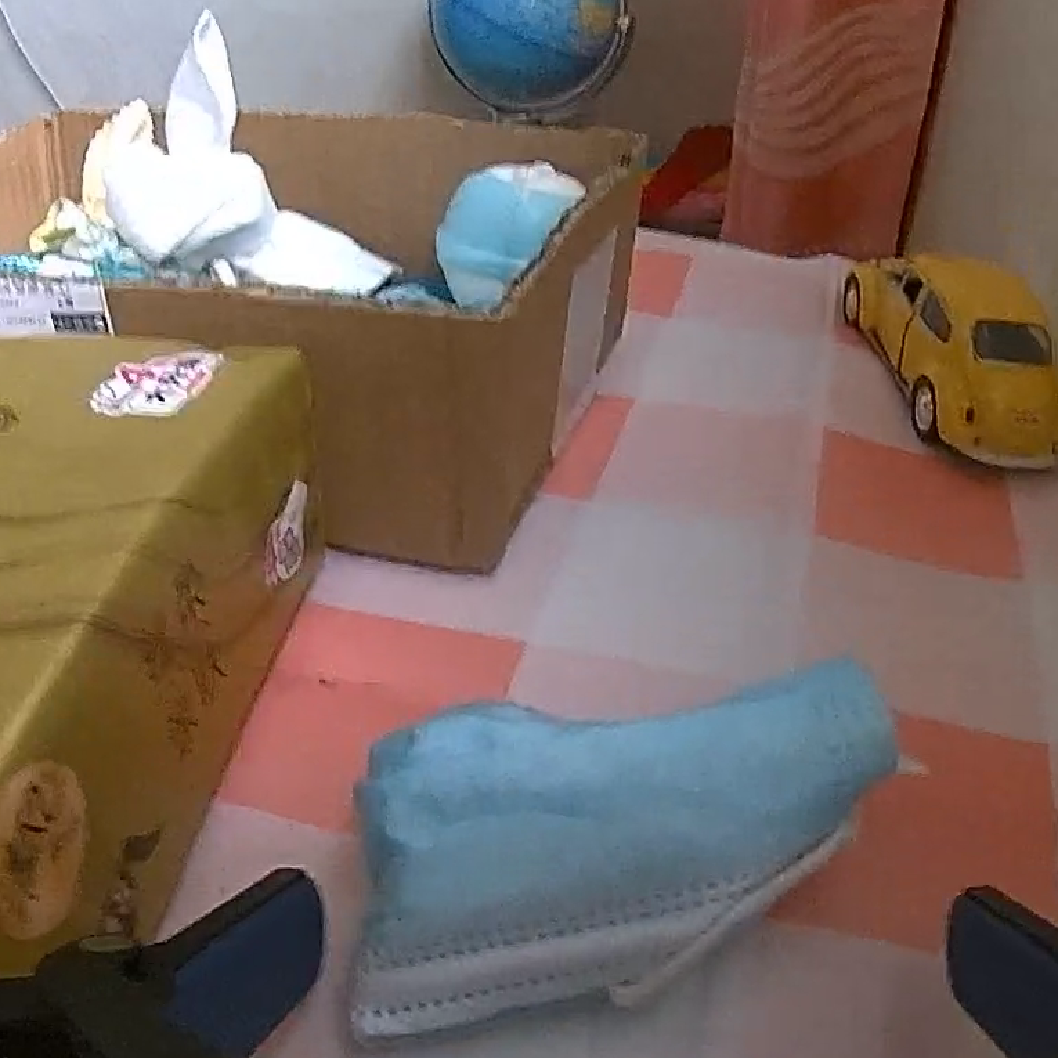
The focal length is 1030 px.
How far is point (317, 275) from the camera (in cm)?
26.3
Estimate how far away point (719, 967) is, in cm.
16.0
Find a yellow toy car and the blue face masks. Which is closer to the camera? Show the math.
Yellow toy car: pixel (966, 360), depth ≈ 27.6 cm
Blue face masks: pixel (592, 851), depth ≈ 13.5 cm
Depths: 13.5 < 27.6
Closer: blue face masks
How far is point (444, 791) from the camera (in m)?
0.14
